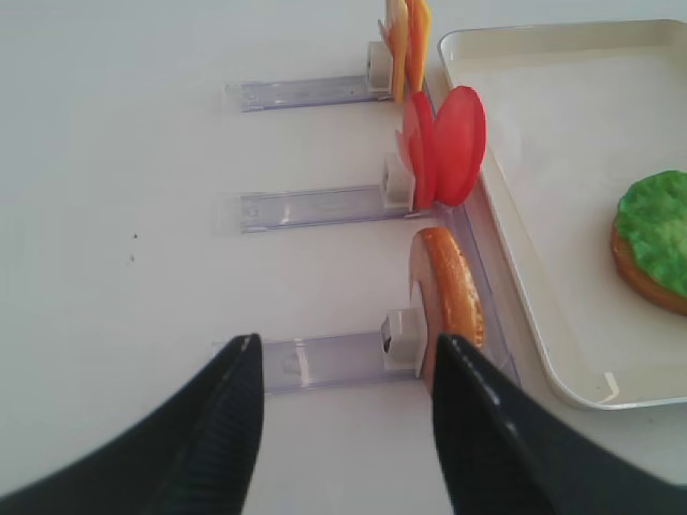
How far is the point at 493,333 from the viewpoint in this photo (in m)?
0.342

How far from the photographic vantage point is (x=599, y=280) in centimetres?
36.5

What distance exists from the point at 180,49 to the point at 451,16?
28.0cm

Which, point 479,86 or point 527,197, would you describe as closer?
point 527,197

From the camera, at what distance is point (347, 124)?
1.517ft

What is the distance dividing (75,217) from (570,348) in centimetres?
36.4

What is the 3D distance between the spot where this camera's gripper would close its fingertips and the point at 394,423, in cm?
20.7

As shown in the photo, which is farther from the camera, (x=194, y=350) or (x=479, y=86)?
(x=479, y=86)

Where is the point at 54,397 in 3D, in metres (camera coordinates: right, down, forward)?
(-0.175, 0.099, 0.320)

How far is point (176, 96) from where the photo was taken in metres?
0.487

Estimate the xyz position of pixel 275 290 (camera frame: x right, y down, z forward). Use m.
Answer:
(-0.048, 0.039, 0.363)

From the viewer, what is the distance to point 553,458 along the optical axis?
0.230ft

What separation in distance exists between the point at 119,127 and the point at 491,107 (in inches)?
12.89

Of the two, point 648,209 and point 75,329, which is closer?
point 75,329

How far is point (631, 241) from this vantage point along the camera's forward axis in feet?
1.175

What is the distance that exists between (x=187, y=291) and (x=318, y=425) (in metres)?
0.130

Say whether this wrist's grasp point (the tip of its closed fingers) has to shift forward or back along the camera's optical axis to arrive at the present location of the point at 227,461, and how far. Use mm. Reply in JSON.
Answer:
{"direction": "back", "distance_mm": 30}

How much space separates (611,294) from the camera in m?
0.359

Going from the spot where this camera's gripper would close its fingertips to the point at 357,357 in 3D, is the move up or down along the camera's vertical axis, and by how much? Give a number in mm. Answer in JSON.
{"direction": "down", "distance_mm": 51}

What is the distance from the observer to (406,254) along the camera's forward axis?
38.0 centimetres

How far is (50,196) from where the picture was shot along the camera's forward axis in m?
0.414

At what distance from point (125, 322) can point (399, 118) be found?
278mm

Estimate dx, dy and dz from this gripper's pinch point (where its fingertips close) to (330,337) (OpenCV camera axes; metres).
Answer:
(-0.011, 0.039, 0.220)

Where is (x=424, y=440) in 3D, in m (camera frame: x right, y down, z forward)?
(0.046, 0.119, 0.303)

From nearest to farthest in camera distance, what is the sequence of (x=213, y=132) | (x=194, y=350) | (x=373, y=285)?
(x=194, y=350) < (x=373, y=285) < (x=213, y=132)

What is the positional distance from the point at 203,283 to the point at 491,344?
0.647 ft

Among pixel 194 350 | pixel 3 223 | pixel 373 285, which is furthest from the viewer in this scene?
pixel 3 223
